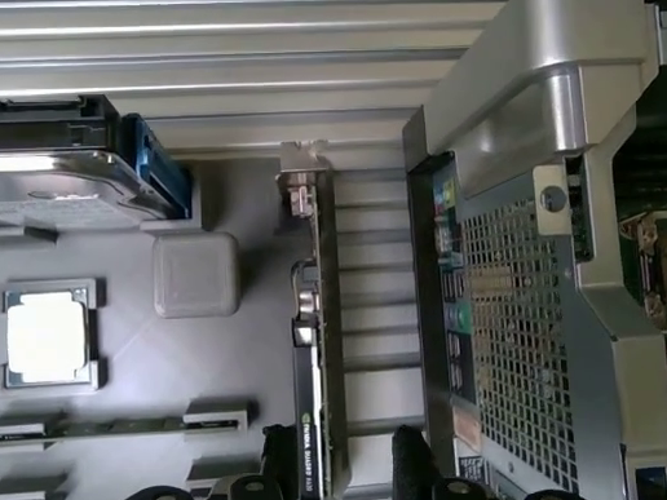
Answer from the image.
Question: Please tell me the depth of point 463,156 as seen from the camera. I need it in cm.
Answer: Close to 27.2 centimeters.

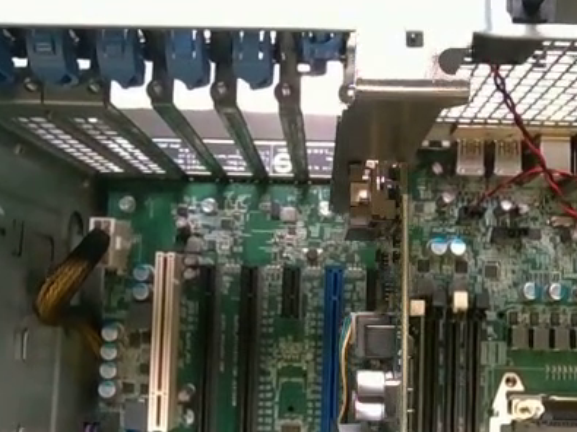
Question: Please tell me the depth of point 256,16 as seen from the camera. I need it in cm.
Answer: Close to 14.7 centimeters.

